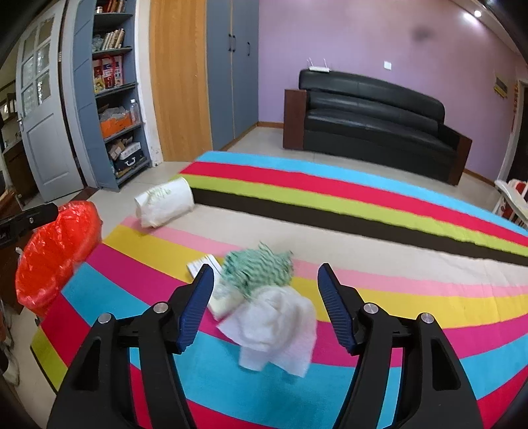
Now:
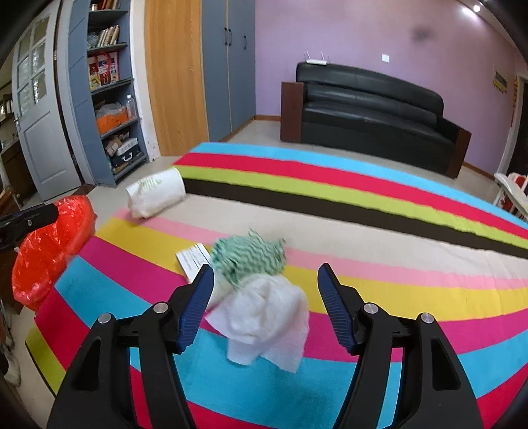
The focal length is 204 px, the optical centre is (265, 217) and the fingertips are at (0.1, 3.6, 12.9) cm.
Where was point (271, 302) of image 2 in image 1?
[282, 313]
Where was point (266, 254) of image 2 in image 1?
[275, 266]
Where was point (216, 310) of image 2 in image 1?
[228, 319]
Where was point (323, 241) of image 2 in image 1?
[327, 253]
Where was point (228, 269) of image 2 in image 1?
[241, 282]
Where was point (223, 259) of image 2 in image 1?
[236, 271]
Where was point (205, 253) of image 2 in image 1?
[216, 264]
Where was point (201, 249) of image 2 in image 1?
[212, 260]
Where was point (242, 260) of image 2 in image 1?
[254, 273]
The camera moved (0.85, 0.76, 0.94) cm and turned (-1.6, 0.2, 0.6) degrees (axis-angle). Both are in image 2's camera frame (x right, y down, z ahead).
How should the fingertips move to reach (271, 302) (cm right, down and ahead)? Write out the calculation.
Match in image 1: (282, 313)
Lens distortion: too large to triangulate
Estimated depth ≈ 12.5 cm
Right of the camera ≈ 0.3 cm
Down from the camera ≈ 5.5 cm
Offset = (right, down, depth) − fingertips = (0.3, 5.5, 12.5) − (0.1, 3.6, 12.9) = (0.2, 1.9, -0.4) cm
If I closed now, would that point be between the fingertips? maybe
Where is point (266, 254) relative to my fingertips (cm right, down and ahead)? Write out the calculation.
Match in image 1: (275, 266)
Lens distortion: small
Corrected for the turn = (275, 266) rotated by (1.6, -0.2, -0.6) degrees = (275, 260)
Shift in x = 275 − 266 = 9 px, too small to triangulate
Estimated depth ≈ 16.4 cm
Right of the camera = (x − centre x) × depth / focal length = (266 − 265) × 16.4 / 204 = 0.1 cm
Down from the camera = (y − centre y) × depth / focal length = (254 − 217) × 16.4 / 204 = 3.0 cm
Offset = (right, down, depth) − fingertips = (0.1, 3.0, 16.4) − (0.1, 3.6, 12.9) = (0.0, -0.6, 3.5) cm
If I closed now, would that point be between the fingertips? no
